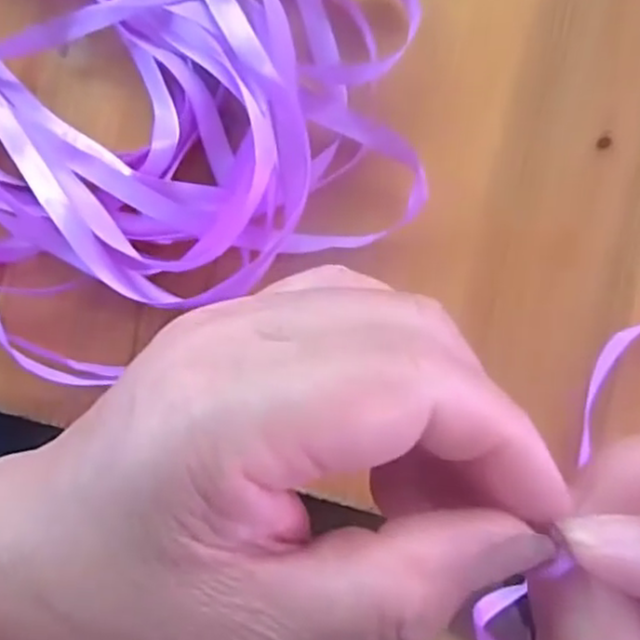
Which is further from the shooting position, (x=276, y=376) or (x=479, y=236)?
(x=479, y=236)

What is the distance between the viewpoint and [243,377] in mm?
119

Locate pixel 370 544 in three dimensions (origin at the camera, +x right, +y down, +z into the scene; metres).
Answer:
(0.008, 0.040, 0.128)

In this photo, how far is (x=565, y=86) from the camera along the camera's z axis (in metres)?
0.27

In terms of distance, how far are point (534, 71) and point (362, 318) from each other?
185mm

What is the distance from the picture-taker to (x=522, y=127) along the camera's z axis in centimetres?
27.4

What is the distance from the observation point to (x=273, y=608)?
12.6cm

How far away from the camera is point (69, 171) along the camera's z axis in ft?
0.84

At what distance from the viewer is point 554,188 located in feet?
0.90

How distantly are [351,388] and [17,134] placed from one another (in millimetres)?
204

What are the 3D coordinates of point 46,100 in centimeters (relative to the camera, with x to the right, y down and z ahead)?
(-11.3, -9.0, 27.1)

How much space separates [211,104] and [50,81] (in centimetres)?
7.2

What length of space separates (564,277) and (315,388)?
181 mm

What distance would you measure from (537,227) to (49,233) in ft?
0.60

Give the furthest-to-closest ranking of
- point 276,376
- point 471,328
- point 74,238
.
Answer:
point 471,328
point 74,238
point 276,376

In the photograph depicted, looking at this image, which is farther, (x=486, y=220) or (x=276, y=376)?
(x=486, y=220)

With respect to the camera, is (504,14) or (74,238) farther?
(504,14)

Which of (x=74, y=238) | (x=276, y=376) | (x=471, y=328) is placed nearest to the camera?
(x=276, y=376)

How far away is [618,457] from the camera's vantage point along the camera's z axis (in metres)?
0.15

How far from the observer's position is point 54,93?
27.2 cm

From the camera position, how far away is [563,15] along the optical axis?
275 millimetres

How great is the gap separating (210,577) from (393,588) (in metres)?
0.03

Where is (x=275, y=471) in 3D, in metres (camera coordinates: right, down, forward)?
(-0.008, 0.025, 0.117)
